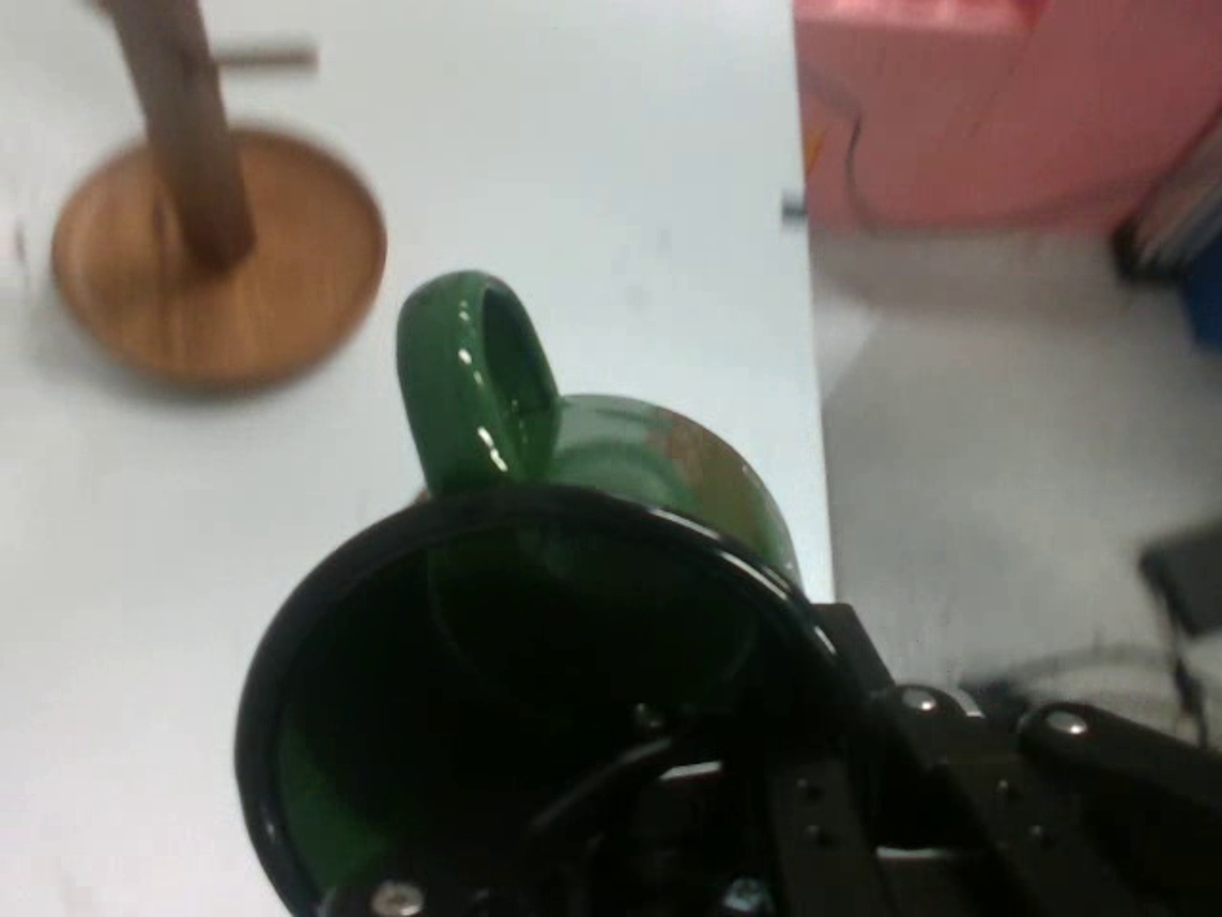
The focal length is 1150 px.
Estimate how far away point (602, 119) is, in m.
0.63
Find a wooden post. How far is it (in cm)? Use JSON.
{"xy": [163, 39], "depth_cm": 40.8}
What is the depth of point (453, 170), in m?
0.60
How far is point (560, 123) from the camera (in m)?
0.63
